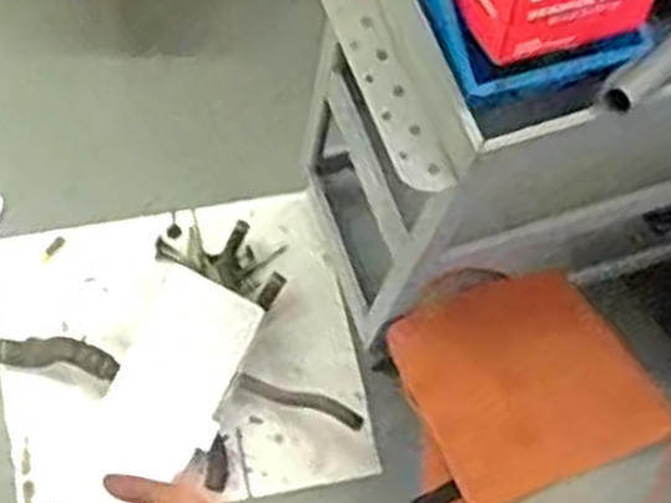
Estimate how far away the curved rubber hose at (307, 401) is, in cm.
159.3
